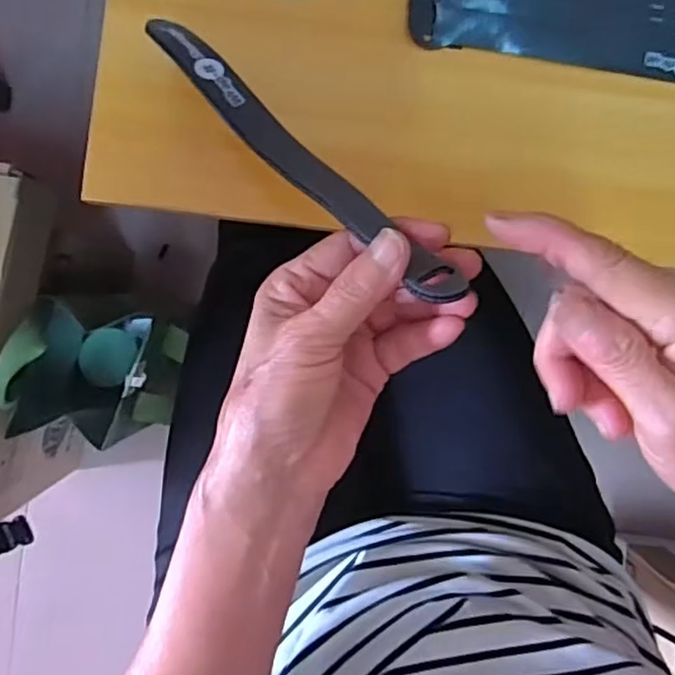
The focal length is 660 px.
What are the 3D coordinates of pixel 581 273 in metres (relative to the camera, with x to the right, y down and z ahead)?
(0.083, -0.022, 0.217)

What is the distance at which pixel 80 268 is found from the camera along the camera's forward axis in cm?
77.4

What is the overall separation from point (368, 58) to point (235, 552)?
0.839 ft

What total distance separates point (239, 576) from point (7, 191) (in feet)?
1.112

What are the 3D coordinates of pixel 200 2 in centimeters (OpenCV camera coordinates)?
(-7.0, -17.3, 33.1)

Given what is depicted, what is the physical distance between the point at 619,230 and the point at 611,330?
162 mm

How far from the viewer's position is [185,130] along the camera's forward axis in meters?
0.334

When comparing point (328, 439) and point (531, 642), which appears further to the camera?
point (531, 642)

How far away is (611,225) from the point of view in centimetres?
35.7

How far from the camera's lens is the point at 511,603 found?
36.5 centimetres

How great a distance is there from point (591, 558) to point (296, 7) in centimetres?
38.2

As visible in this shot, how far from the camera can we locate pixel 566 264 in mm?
219

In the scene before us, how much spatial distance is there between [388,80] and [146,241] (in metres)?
0.562

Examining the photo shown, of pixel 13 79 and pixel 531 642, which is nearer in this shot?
pixel 531 642

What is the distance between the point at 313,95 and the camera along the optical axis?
348mm

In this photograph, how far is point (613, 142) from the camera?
34.6cm

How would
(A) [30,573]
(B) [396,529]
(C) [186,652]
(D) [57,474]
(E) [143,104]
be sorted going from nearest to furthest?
1. (C) [186,652]
2. (E) [143,104]
3. (B) [396,529]
4. (D) [57,474]
5. (A) [30,573]

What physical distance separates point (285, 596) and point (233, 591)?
0.030m

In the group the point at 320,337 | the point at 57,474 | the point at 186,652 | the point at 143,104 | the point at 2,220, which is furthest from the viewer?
the point at 57,474

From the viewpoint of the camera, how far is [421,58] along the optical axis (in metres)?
0.344

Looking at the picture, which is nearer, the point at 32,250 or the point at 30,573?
the point at 32,250

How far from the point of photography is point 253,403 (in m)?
0.250

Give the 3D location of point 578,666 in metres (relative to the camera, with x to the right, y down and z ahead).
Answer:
(0.121, 0.164, 0.334)
